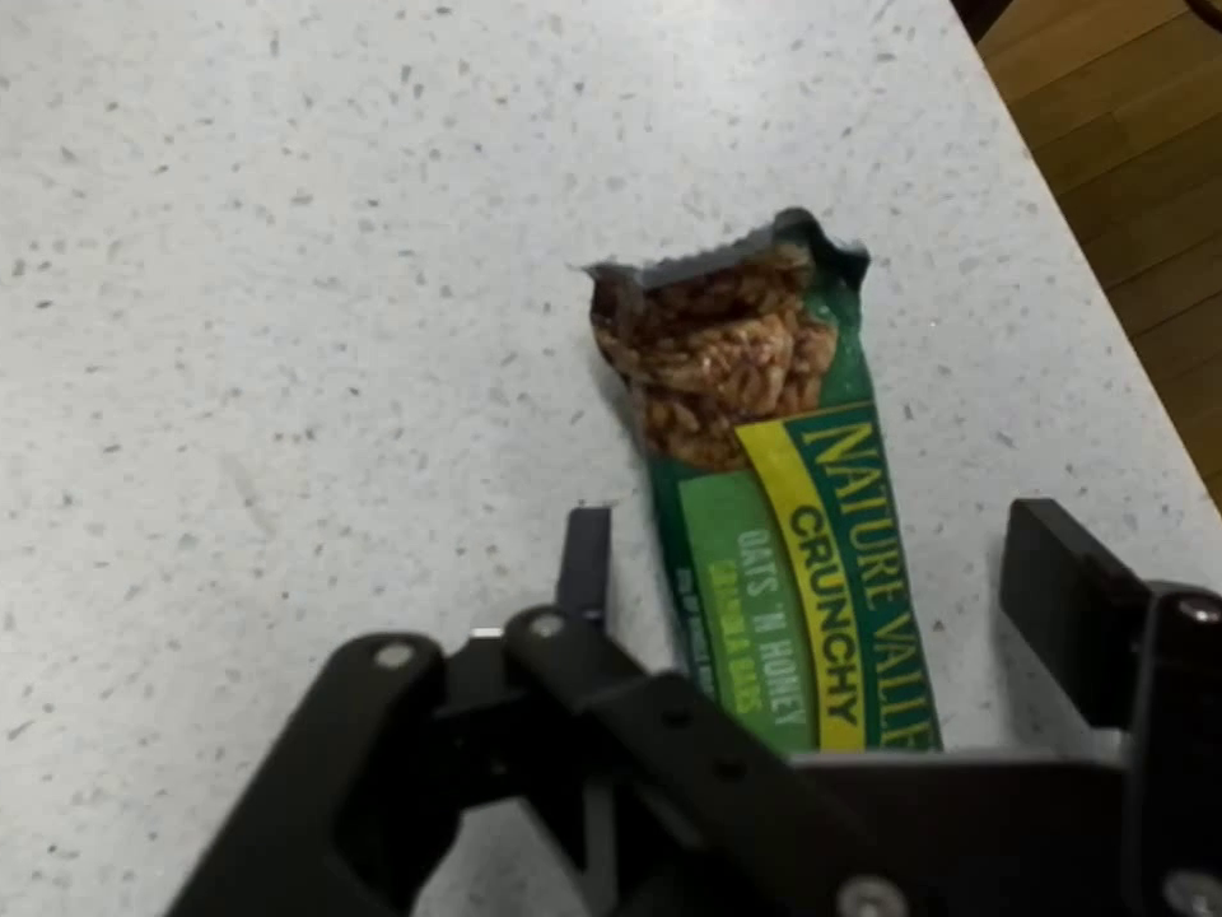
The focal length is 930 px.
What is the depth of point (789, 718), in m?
0.169
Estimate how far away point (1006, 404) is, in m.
0.184
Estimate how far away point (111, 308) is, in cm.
18.3
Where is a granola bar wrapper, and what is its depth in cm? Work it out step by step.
Position in the image: (726, 326)
Endpoints: (655, 511), (888, 476)
Size in the image = √((888 - 655)² + (511 - 476)²) = 236 px
Actual size ≈ 4.3 cm
Depth = focal length · actual size / size in the image = 930 · 4.3 / 236 = 16.9 cm
